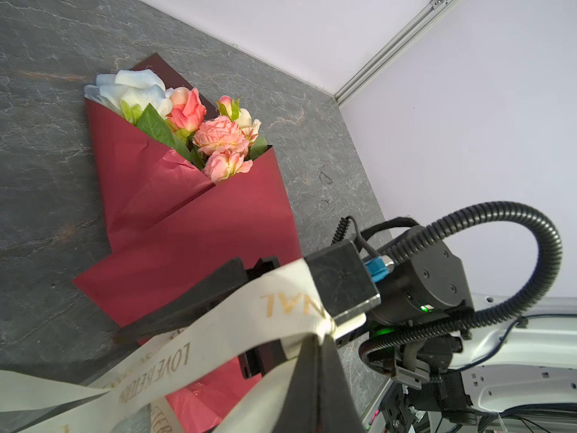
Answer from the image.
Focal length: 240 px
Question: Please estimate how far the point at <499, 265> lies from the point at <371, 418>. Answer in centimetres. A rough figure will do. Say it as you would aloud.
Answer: fifty-two centimetres

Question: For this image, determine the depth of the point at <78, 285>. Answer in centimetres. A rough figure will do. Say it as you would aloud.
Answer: twenty-two centimetres

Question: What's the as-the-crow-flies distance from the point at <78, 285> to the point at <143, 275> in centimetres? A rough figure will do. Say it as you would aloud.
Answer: four centimetres

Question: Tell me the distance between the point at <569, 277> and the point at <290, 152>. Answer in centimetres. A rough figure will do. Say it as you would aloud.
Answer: seventy-one centimetres

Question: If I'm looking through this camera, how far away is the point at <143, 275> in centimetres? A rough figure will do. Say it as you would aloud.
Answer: twenty-four centimetres

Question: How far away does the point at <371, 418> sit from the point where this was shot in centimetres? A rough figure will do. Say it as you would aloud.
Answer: forty centimetres

